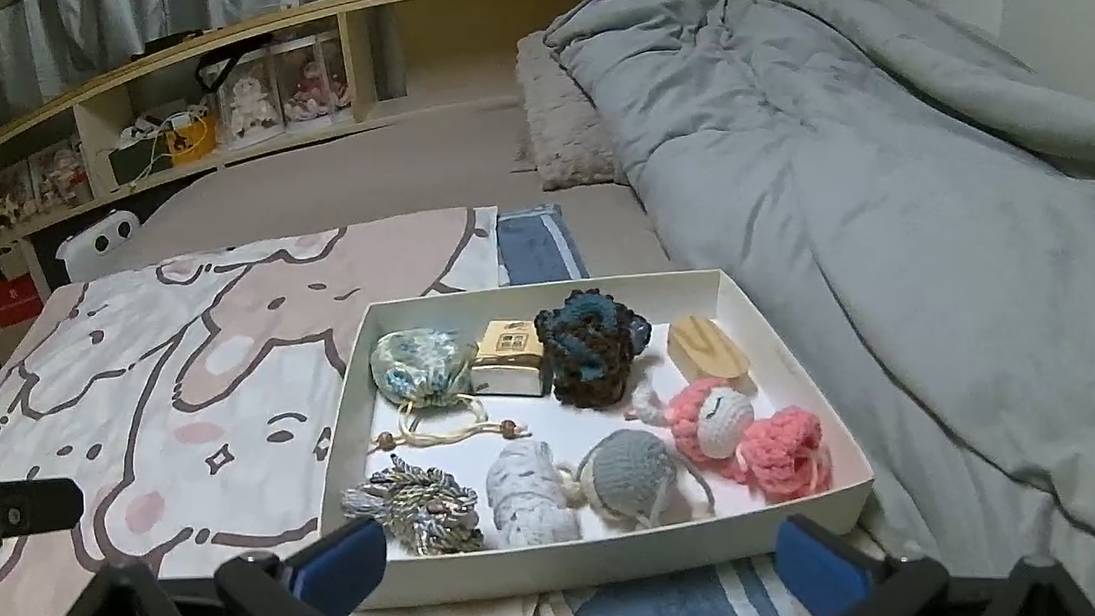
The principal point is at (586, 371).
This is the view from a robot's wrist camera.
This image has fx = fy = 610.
Report the vector from the camera to the blue drawstring pouch as three numbers in metres, with axes x right, y down, z forward. Answer: (-0.125, -0.001, 0.447)
What translation vector, in metres, points from the camera to the white yarn roll? Axes: x right, y down, z forward. Answer: (-0.031, 0.069, 0.329)
